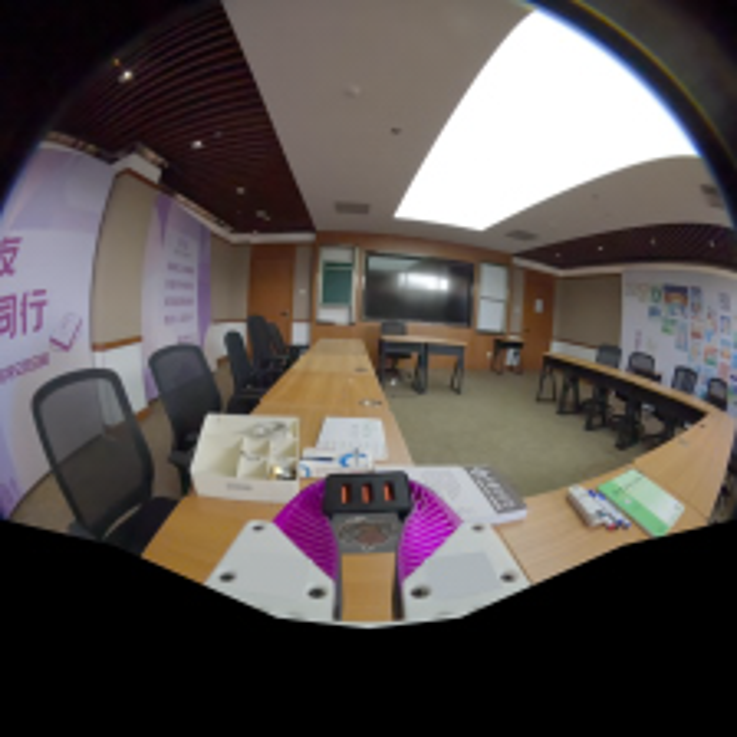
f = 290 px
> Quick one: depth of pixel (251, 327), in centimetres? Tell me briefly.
Along the camera's viewing axis, pixel (251, 327) is 234.8 cm out.
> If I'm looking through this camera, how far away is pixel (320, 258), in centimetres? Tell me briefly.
Pixel (320, 258) lies at roughly 524.1 cm from the camera.
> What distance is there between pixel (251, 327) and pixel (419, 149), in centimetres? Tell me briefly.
Measured point to point, pixel (251, 327) and pixel (419, 149) are 218.1 cm apart.
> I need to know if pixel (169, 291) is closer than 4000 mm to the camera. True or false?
true
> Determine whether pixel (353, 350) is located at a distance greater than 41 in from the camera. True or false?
true
